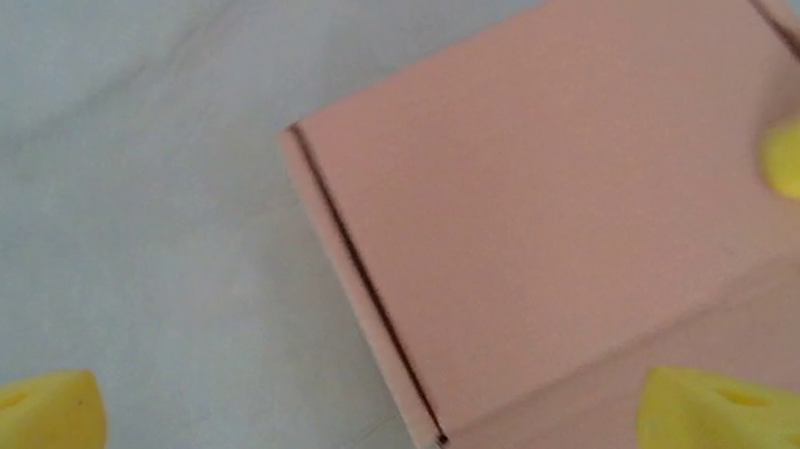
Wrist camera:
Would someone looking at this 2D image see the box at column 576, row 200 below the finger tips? No.
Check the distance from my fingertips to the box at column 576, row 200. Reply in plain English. 0.101 m in a straight line.
